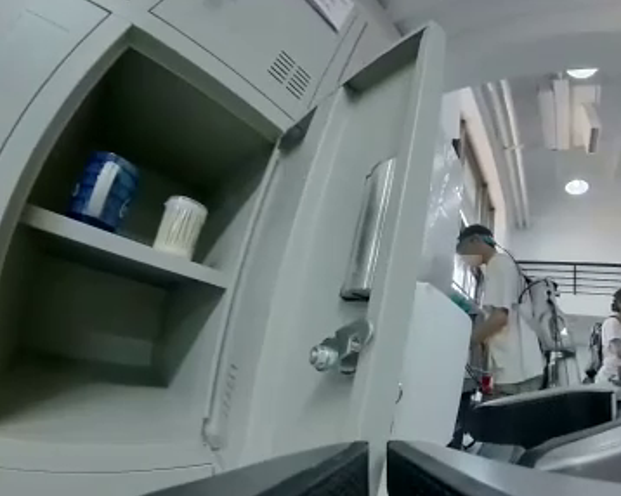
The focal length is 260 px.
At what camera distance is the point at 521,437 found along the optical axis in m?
0.095

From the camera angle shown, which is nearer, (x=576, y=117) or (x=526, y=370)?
(x=526, y=370)

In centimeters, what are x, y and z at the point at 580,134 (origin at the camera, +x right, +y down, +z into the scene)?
(420.3, -226.7, 294.8)

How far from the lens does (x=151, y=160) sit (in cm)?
52.9

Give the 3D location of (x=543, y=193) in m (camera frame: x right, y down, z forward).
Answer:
(4.532, -1.410, 4.085)

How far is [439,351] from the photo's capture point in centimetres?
61.4

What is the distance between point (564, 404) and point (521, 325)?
1167mm

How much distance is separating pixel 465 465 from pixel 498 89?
460.1 cm

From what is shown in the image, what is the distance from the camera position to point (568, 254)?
12.044 ft

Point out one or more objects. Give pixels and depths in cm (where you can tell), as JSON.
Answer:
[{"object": "door", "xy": [380, 255]}, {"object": "blue can", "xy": [103, 193]}, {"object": "white cup", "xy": [179, 226], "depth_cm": 34.3}]

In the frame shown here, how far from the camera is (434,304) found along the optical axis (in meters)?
0.595

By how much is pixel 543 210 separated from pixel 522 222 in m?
0.531

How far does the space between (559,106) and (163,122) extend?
5.034 meters

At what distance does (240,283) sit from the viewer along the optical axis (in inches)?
13.30

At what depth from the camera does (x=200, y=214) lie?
1.189ft

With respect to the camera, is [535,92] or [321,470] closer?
[321,470]

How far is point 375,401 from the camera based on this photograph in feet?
0.324

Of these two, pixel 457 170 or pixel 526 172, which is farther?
pixel 526 172
